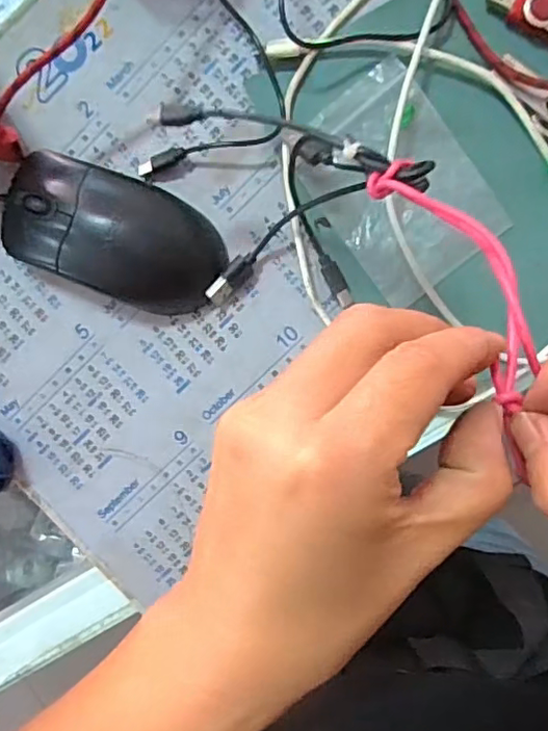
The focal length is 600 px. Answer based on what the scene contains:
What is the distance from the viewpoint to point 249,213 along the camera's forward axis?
1.047 ft

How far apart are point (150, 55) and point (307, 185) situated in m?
0.103

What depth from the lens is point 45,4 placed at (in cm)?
31.7

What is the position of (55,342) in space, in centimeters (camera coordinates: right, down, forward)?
(-11.8, -1.2, 31.9)

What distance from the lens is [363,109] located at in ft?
1.022

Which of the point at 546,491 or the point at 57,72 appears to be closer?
the point at 546,491

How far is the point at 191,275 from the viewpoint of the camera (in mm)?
303

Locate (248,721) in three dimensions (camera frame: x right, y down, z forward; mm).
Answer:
(-7, 101, 160)

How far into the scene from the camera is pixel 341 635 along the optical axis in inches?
5.86

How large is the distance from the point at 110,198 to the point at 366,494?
21.7 cm

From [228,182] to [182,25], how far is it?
0.257 ft

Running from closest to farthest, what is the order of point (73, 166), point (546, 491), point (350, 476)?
point (350, 476) → point (546, 491) → point (73, 166)

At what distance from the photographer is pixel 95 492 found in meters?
0.322

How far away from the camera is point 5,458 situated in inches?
12.34

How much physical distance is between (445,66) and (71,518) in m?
0.298

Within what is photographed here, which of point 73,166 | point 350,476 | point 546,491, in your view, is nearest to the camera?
point 350,476

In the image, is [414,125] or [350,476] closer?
[350,476]

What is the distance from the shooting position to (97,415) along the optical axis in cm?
32.1

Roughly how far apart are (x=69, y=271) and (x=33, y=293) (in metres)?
0.037

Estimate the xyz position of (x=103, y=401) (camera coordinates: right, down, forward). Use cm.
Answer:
(-9.3, 2.0, 32.1)

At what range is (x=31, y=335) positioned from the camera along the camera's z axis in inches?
12.57

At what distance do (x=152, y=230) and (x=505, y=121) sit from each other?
18.0 centimetres
